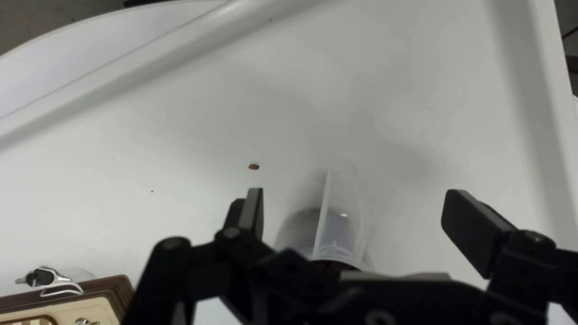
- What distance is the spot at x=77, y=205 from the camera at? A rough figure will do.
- Approx. 29 cm.
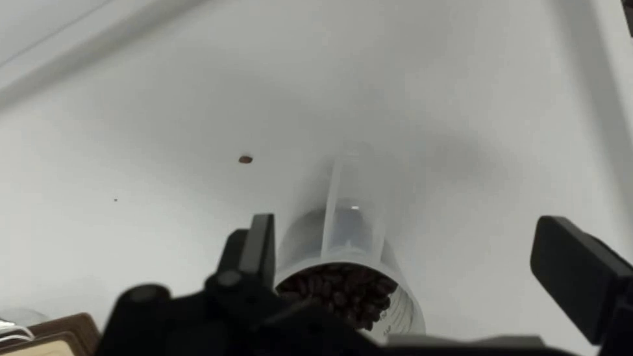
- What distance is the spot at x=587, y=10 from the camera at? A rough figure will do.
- Approx. 25 cm.
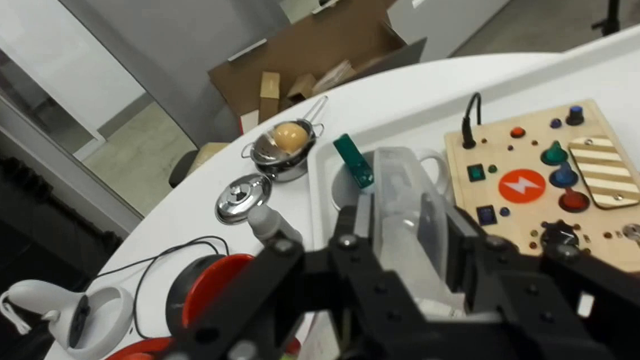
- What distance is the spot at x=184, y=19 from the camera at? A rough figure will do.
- Approx. 100 cm.
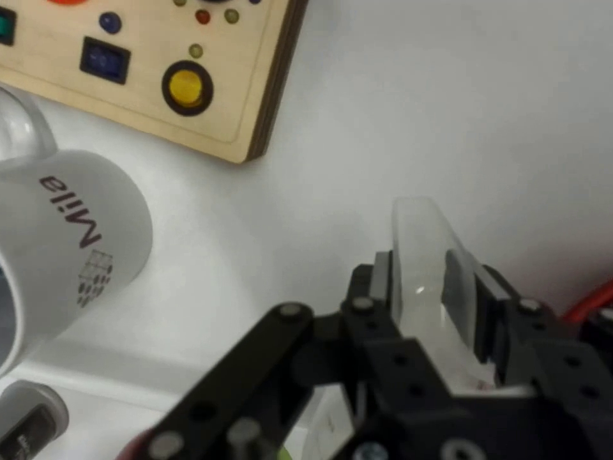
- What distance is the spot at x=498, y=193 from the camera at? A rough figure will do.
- Approx. 24 cm.
